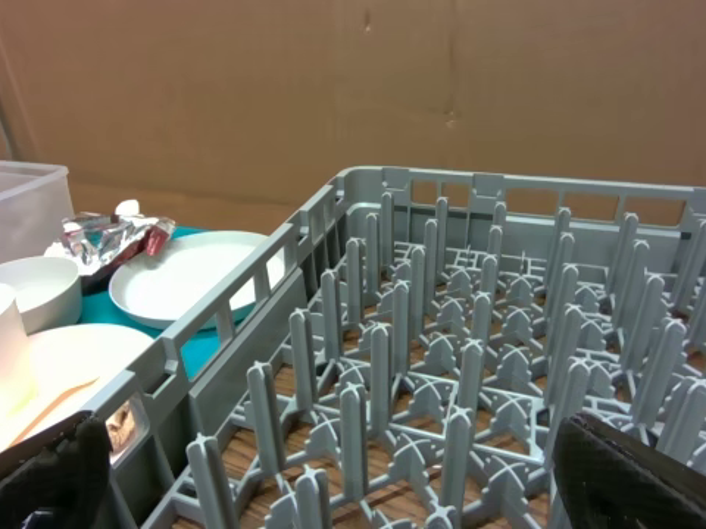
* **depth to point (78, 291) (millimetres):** 432
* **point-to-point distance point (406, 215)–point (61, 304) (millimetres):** 346
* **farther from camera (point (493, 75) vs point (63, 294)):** point (493, 75)
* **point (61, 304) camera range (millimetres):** 406
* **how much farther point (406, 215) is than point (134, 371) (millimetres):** 277
